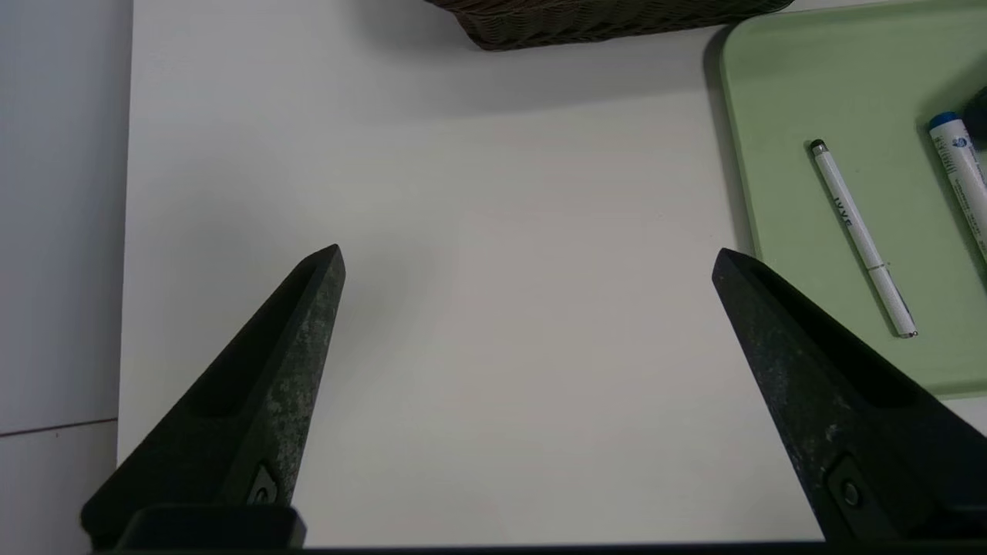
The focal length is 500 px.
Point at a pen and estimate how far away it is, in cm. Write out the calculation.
Pixel: (863, 234)
Opposite edges: (815, 140), (909, 338)
Apparent size = sqrt((909 - 815)^2 + (338 - 140)^2) = 219 px
Real size ≈ 13.9 cm
Distance from the camera = focal length * real size / apparent size = 500 * 13.9 / 219 = 31.7 cm
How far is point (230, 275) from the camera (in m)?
0.340
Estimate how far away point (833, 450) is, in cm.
8.1
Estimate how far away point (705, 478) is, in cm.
30.2
